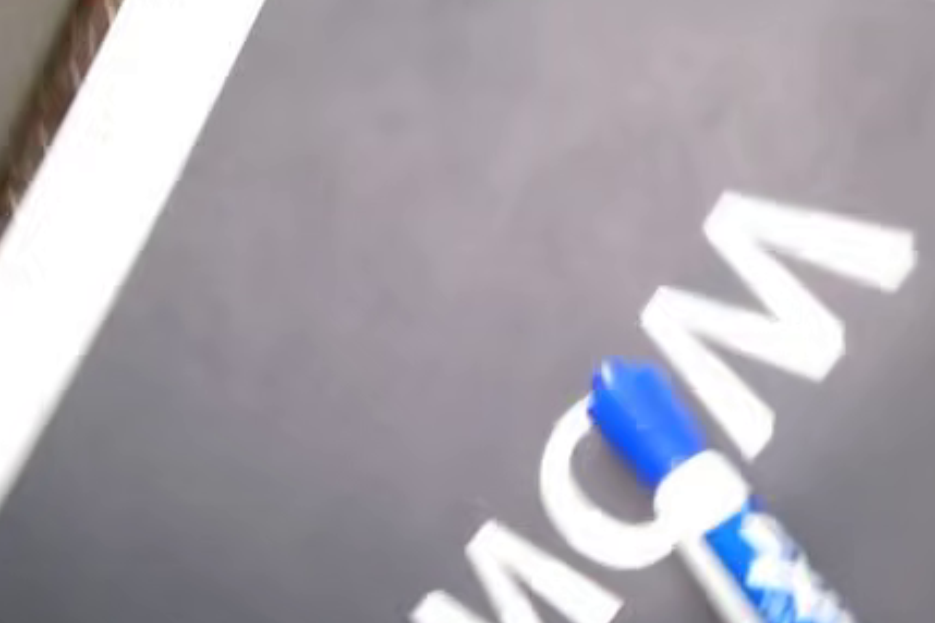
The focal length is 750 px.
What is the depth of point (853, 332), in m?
0.156
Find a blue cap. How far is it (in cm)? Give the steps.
Location: (639, 412)
Endpoints: (602, 362), (678, 463)
Span in pixels = √((678 − 602)² + (463 − 362)²) = 126 px
True span ≈ 2.9 cm
Distance from the camera = focal length × true span ÷ span in pixels = 750 × 2.9 ÷ 126 = 17.3 cm
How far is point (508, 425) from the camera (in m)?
0.195
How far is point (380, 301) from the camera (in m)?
0.223
